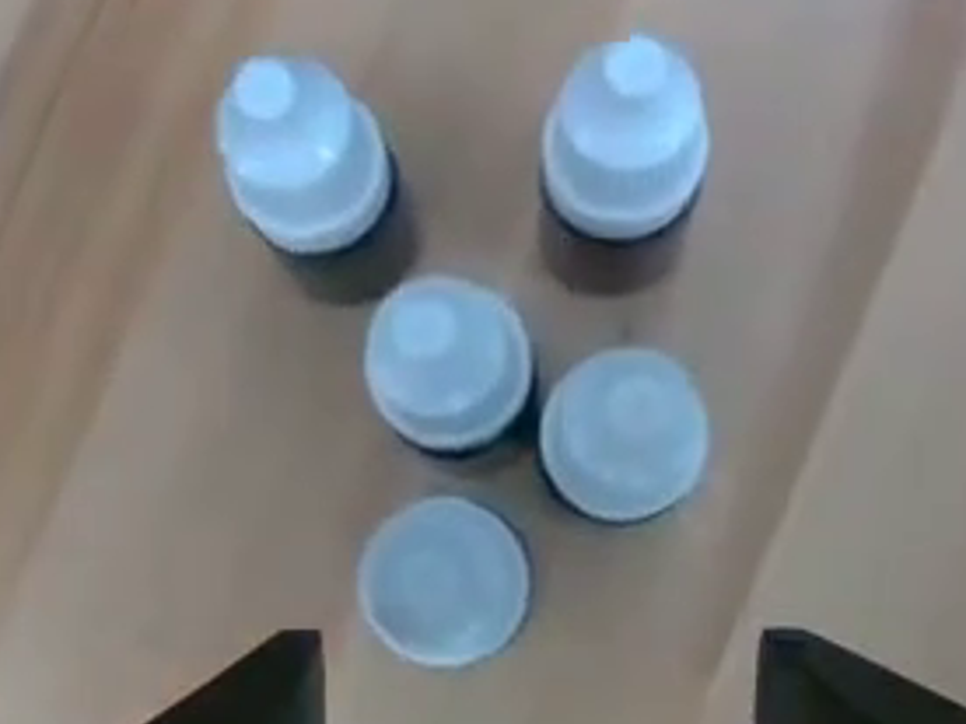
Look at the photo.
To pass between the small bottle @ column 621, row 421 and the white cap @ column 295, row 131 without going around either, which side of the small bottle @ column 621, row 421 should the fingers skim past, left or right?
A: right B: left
B
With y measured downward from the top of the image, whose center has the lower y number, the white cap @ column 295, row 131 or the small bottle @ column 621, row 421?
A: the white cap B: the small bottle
A
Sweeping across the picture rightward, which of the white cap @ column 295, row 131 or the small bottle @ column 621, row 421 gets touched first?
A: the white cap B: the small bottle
A
